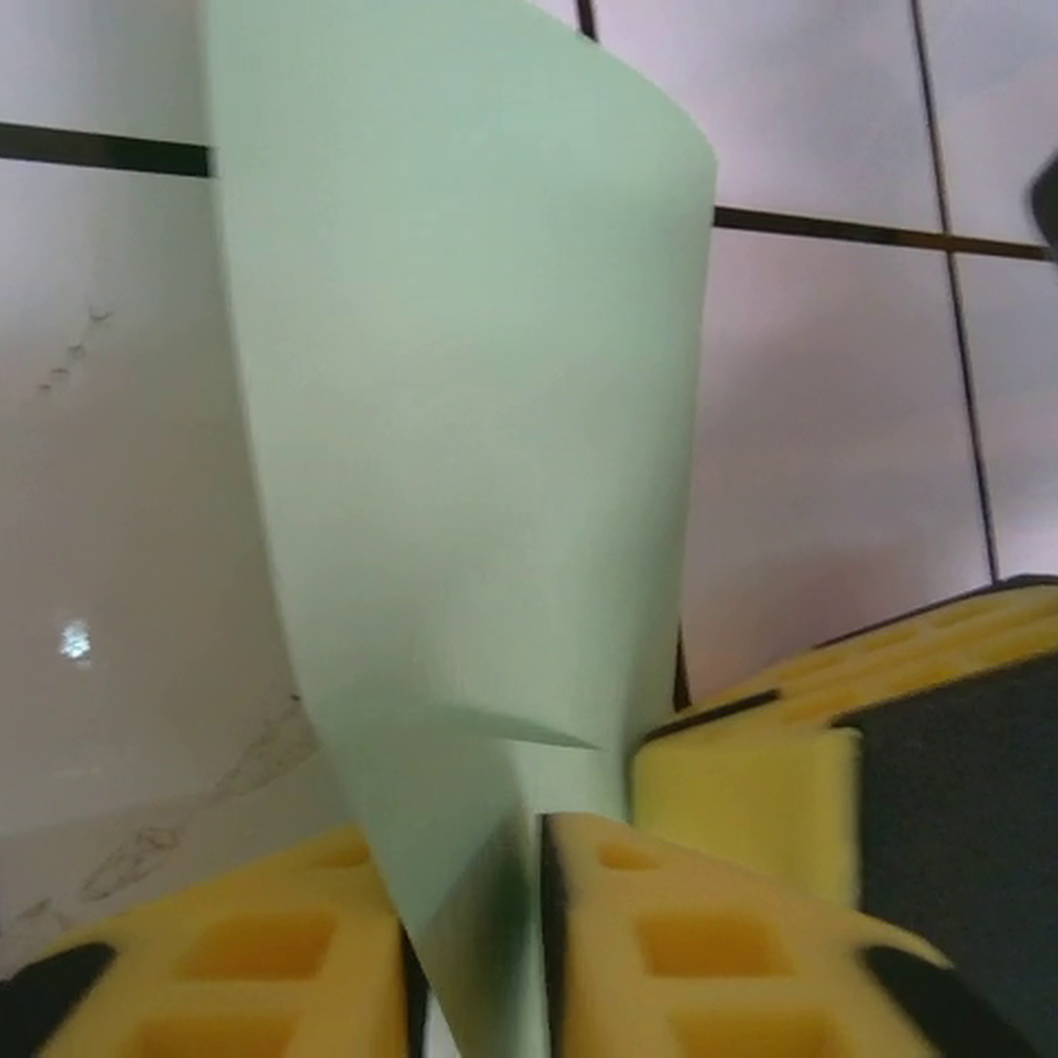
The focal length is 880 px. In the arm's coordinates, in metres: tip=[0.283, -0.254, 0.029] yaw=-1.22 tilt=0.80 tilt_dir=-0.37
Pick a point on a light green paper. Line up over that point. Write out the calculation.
Light green paper: at (466, 208)
Going straight down, the gripper lands at: (487, 851)
Offset right in the image ≈ 0.009 m, ignoring height (the point only appears left of the landing spot because of the viewpoint)
Offset up in the image ≈ 0.082 m
Image right, in the arm's axes = (cos(yaw), sin(yaw)) = (cos(-1.22), sin(-1.22)) = (0.344, -0.939)
Image up, in the arm's axes = (-sin(yaw), cos(yaw)) = (0.939, 0.344)
Move = offset right × image right + offset up × image up = 0.009 × (0.344, -0.939) + 0.082 × (0.939, 0.344) = (0.080, 0.020) m
Goal = tip + move = (0.283, -0.254) + (0.080, 0.020) = (0.363, -0.234) m
Length of the move = √(0.080² + 0.020²) = 0.082 m
Lined up to begin with (within 0.02 m)? 0.082 ≥ 0.02, so no
